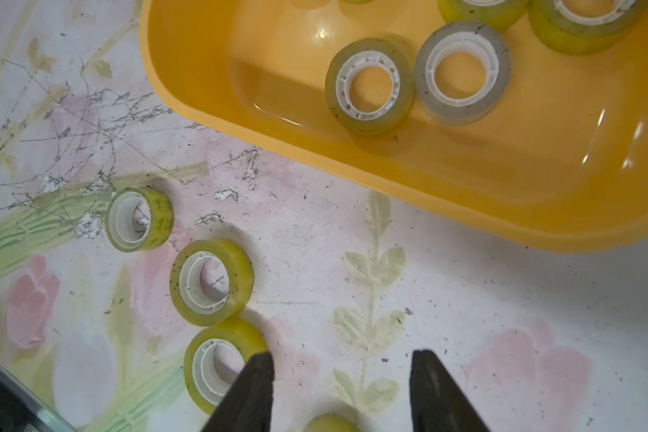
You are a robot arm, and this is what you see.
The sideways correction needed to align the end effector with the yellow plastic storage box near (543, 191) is 105 mm to the right.
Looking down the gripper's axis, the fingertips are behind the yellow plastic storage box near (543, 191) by 95 mm.
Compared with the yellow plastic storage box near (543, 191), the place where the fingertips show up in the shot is lower.
